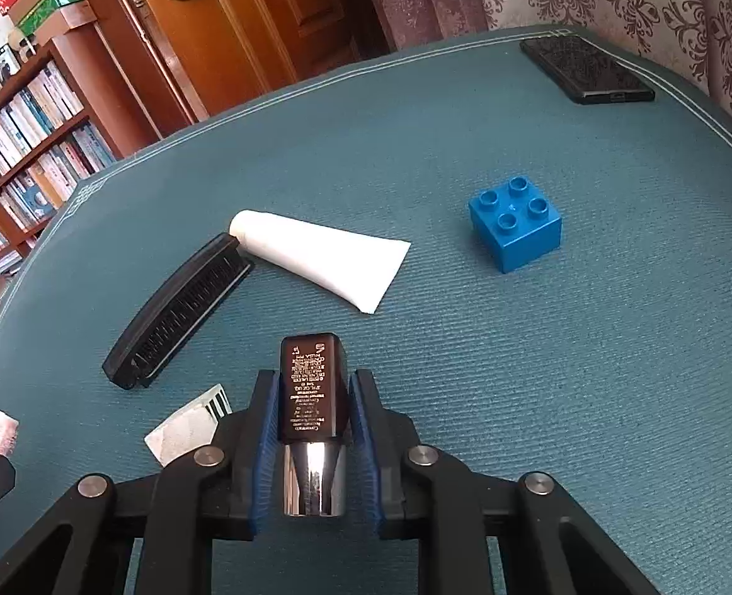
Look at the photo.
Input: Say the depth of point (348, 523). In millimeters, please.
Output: About 114 mm.
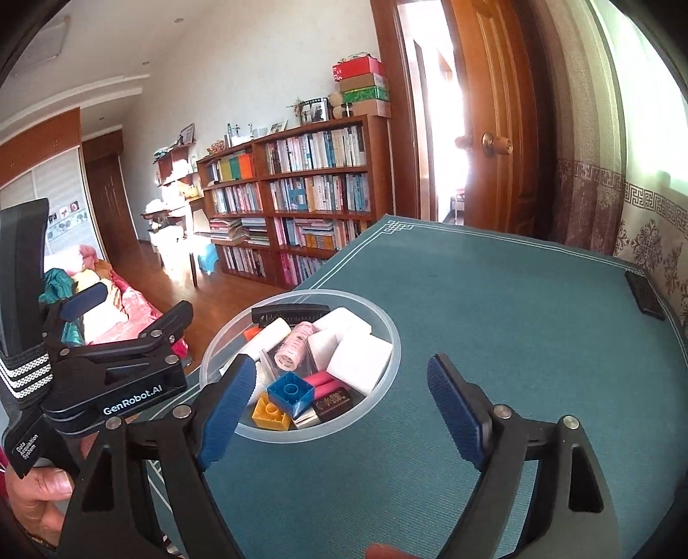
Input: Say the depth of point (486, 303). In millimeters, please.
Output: About 345 mm.
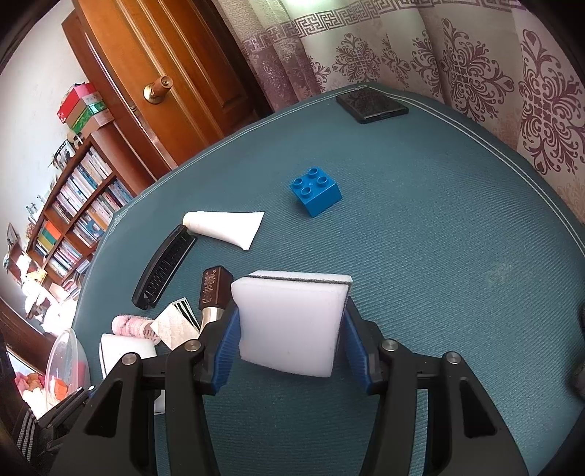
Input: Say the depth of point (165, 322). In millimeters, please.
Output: About 148 mm.
